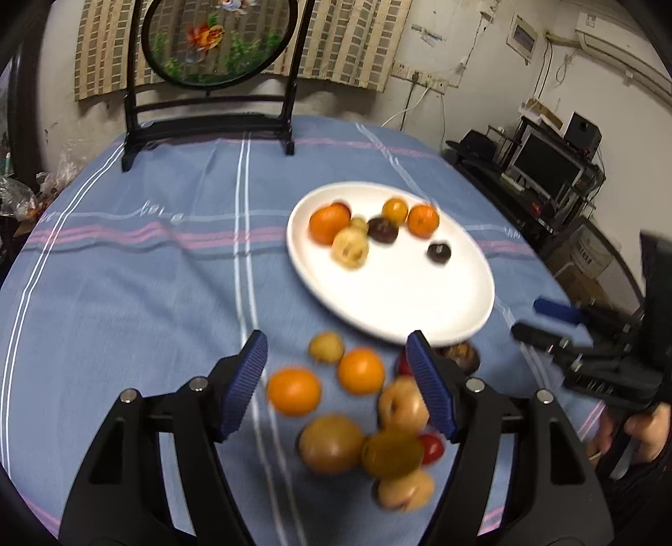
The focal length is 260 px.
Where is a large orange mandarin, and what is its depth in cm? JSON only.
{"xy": [327, 220], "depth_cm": 26.9}
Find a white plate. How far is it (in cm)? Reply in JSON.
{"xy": [400, 292], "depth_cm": 27.1}
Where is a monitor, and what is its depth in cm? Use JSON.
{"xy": [537, 160], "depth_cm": 106.0}
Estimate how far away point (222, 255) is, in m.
0.259
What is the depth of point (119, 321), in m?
0.171
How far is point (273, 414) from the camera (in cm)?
16.4
